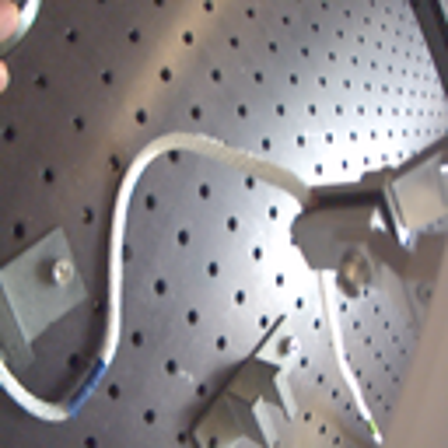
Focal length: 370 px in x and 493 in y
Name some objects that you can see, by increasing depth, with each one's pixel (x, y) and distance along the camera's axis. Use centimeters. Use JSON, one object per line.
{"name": "gray metal bracket", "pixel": [40, 285], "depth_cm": 15.6}
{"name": "white cable", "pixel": [176, 141], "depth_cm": 17.5}
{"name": "gray metal bracket", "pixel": [239, 411], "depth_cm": 21.8}

